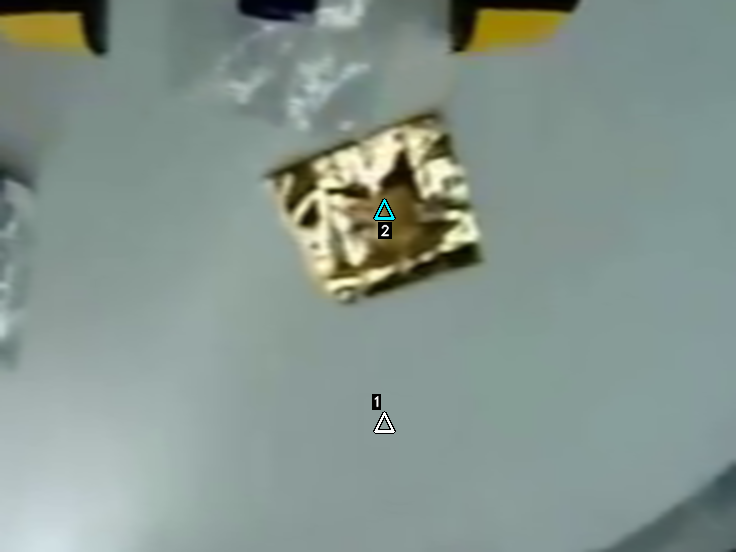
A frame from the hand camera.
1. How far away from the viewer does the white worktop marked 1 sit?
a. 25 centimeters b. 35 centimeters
a
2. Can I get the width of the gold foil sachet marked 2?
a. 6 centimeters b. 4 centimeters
a
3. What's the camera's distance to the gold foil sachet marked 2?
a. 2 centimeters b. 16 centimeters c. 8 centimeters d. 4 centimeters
b
